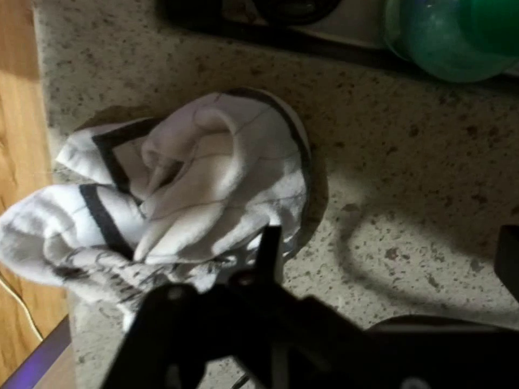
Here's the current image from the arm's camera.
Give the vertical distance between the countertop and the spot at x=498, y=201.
0.0 cm.
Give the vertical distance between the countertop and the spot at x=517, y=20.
10.8 cm.
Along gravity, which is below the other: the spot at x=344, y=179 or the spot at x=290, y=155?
The spot at x=344, y=179.
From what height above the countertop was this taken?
29.3 cm.
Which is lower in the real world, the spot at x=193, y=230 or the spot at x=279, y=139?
The spot at x=279, y=139.
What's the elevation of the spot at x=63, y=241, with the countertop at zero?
4.1 cm.
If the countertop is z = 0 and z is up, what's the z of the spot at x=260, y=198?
4.7 cm.
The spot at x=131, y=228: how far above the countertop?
3.6 cm.
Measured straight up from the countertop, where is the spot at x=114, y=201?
3.0 cm.
